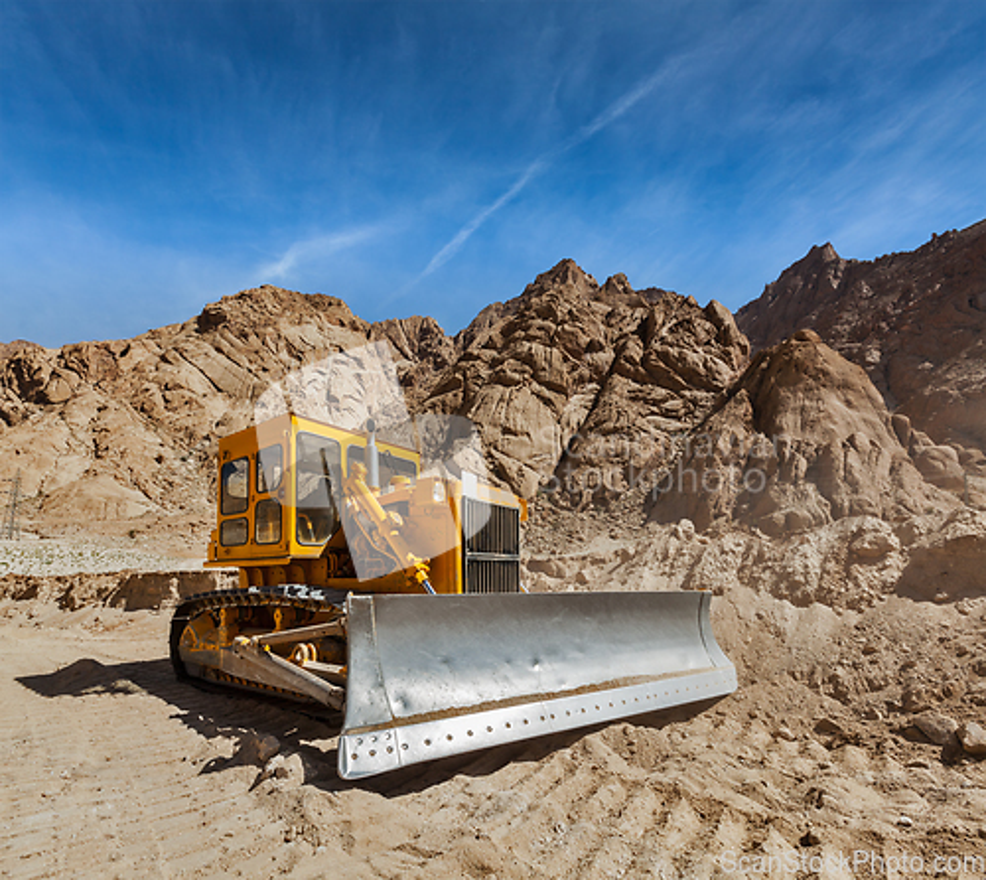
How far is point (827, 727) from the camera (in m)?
5.355
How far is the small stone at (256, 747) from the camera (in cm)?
429.7
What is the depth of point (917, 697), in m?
5.371
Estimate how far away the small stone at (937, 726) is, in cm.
476.2
